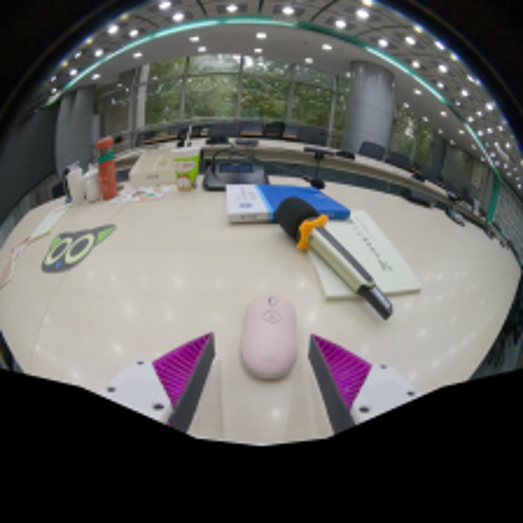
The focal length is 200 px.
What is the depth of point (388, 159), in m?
3.13
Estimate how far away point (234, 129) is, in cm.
219.2
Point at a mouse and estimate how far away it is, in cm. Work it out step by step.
Location: (269, 339)
Endpoints: (241, 336), (295, 336)
Size in pixels = 295 - 241 = 54 px
Actual size ≈ 5.5 cm
Depth = focal length · actual size / size in pixels = 200 · 5.5 / 54 = 20.4 cm
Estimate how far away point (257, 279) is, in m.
0.30
